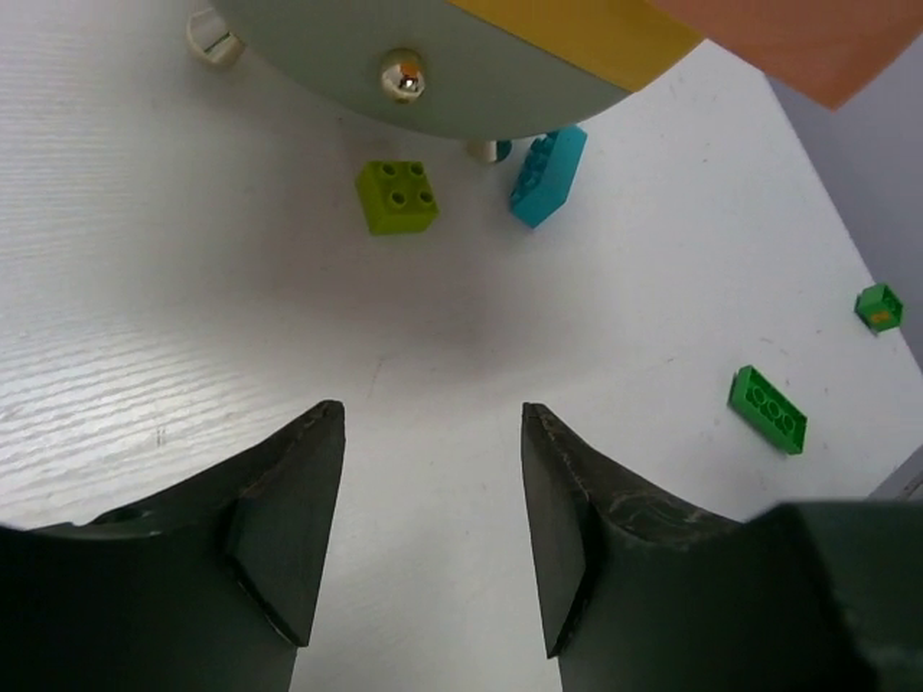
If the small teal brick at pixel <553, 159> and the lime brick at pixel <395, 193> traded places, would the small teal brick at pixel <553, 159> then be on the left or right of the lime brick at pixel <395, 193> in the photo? left
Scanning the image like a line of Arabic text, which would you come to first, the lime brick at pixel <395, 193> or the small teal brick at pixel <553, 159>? the small teal brick
